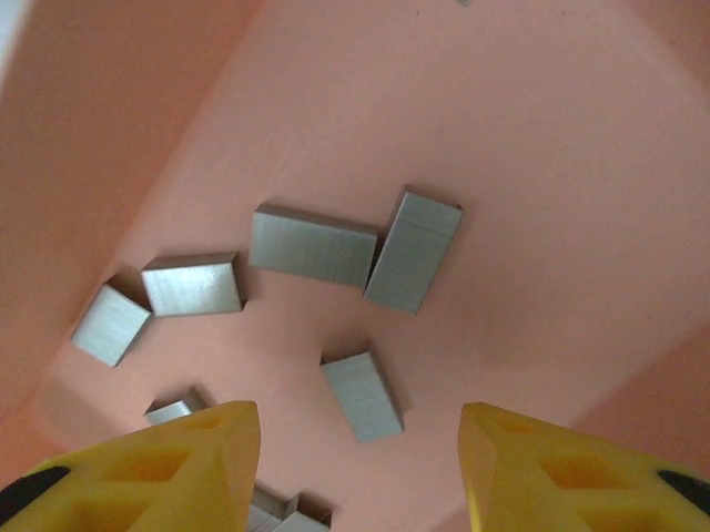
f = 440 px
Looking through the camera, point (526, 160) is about 8.6 centimetres away.
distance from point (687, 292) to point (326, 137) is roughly 8.6 centimetres
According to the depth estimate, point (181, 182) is 9.2 centimetres from the camera.
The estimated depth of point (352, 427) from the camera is 11.0 centimetres.
